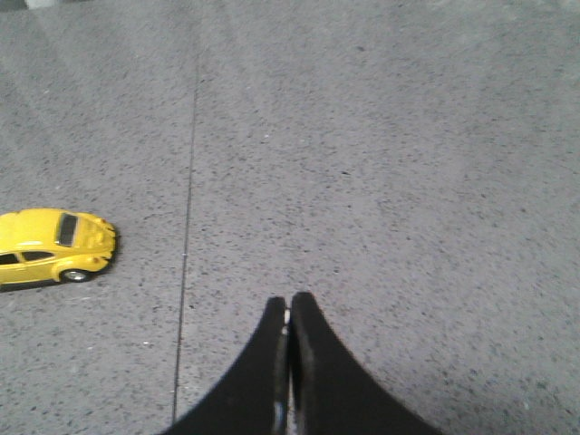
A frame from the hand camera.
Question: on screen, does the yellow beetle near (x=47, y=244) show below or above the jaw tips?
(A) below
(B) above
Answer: (B) above

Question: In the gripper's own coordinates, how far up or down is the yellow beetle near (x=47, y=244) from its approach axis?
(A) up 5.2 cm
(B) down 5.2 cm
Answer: (B) down 5.2 cm

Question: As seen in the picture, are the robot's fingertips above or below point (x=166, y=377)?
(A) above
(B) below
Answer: (A) above

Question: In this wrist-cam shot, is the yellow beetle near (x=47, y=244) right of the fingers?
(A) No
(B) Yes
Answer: (A) No

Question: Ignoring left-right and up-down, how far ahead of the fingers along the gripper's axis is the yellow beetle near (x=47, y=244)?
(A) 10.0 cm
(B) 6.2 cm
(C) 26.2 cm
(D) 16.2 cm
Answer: (D) 16.2 cm

